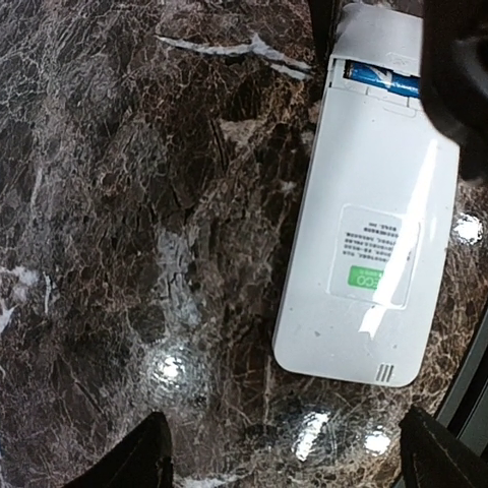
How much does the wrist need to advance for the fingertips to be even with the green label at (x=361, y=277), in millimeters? 37
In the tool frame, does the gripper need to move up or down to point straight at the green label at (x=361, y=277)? up
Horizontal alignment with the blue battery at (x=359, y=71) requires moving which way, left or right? right
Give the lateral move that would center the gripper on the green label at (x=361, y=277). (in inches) right: 1.0
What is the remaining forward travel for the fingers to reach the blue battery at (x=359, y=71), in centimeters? 7.2
